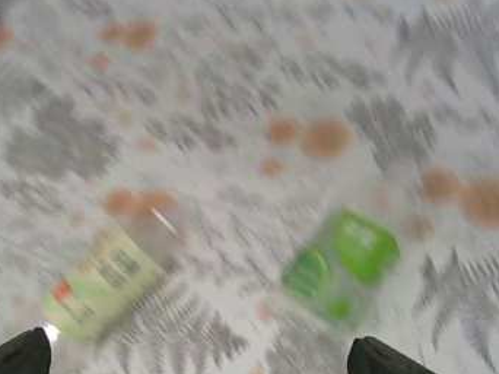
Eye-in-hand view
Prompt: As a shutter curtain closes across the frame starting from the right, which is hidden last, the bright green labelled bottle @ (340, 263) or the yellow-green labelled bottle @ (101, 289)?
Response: the yellow-green labelled bottle

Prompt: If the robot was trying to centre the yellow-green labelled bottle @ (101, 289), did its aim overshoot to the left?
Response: no

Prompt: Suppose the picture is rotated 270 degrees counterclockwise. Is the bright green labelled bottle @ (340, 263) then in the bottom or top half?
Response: bottom

